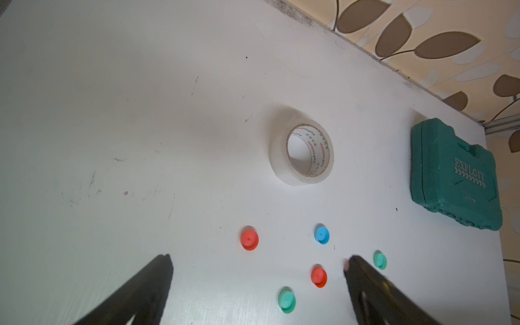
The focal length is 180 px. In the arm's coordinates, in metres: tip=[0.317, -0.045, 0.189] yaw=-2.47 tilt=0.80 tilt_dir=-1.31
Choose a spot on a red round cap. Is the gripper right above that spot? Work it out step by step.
Red round cap: pixel (250, 236)
Spot straight below the gripper: (211, 231)
Error right in the picture ≈ 0.056 m
Error up in the picture ≈ -0.007 m
Picture right, in the arm's axes = (cos(yaw), sin(yaw)) = (cos(-2.47), sin(-2.47)) = (-0.783, -0.622)
Picture up, in the arm's axes = (-sin(yaw), cos(yaw)) = (0.622, -0.783)
Move = error right × picture right + error up × picture up = 0.056 × (-0.783, -0.622) + (-0.007) × (0.622, -0.783) = (-0.048, -0.029) m
New position = tip + move = (0.317, -0.045) + (-0.048, -0.029) = (0.269, -0.074) m
Distance to move = √((-0.048)² + (-0.029)²) = 0.056 m
Lined up (within 0.02 m)? 0.056 ≥ 0.02, so no
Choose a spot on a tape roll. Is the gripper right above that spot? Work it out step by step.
Tape roll: pixel (302, 127)
Spot straight below the gripper: (211, 231)
Error right in the picture ≈ 0.131 m
Error up in the picture ≈ 0.150 m
Picture right, in the arm's axes = (cos(yaw), sin(yaw)) = (cos(-2.47), sin(-2.47)) = (-0.783, -0.622)
Picture up, in the arm's axes = (-sin(yaw), cos(yaw)) = (0.622, -0.783)
Move = error right × picture right + error up × picture up = 0.131 × (-0.783, -0.622) + 0.150 × (0.622, -0.783) = (-0.009, -0.199) m
New position = tip + move = (0.317, -0.045) + (-0.009, -0.199) = (0.308, -0.244) m
Distance to move = √((-0.009)² + (-0.199)²) = 0.199 m
Lined up (within 0.02 m)? 0.199 ≥ 0.02, so no
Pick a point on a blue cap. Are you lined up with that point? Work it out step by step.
Blue cap: pixel (322, 236)
Spot straight below the gripper: (211, 231)
Error right in the picture ≈ 0.186 m
Error up in the picture ≈ -0.014 m
Picture right, in the arm's axes = (cos(yaw), sin(yaw)) = (cos(-2.47), sin(-2.47)) = (-0.783, -0.622)
Picture up, in the arm's axes = (-sin(yaw), cos(yaw)) = (0.622, -0.783)
Move = error right × picture right + error up × picture up = 0.186 × (-0.783, -0.622) + (-0.014) × (0.622, -0.783) = (-0.154, -0.105) m
New position = tip + move = (0.317, -0.045) + (-0.154, -0.105) = (0.163, -0.150) m
Distance to move = √((-0.154)² + (-0.105)²) = 0.186 m
Lined up (within 0.02 m)? 0.186 ≥ 0.02, so no
